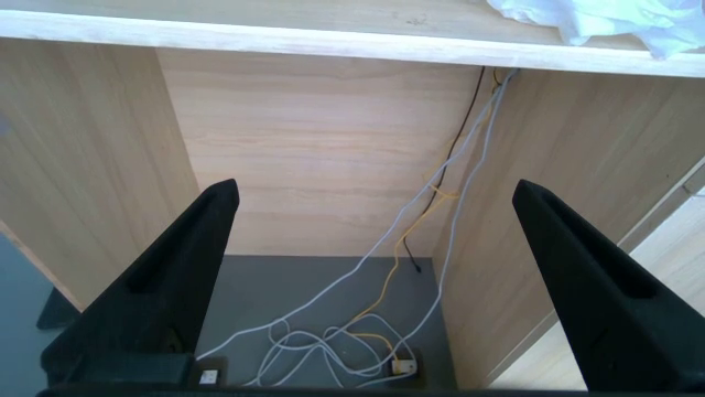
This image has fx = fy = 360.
Distance, the point at (x=249, y=255) to the point at (x=518, y=40) (inches)?
approx. 45.4 inches
How far from the camera would you say the point at (x=469, y=114) is (inches)?
approx. 34.7 inches
Estimate the true distance between the point at (x=392, y=87) and the point at (x=469, y=114). Report lengths in inches.
approx. 7.7 inches
Tell me how far it is between the point at (x=290, y=319) and the point at (x=465, y=218). Report lengths in inches.
approx. 23.5 inches
Estimate depth: the point at (x=392, y=87). Report lengths in inches.
approx. 33.2 inches
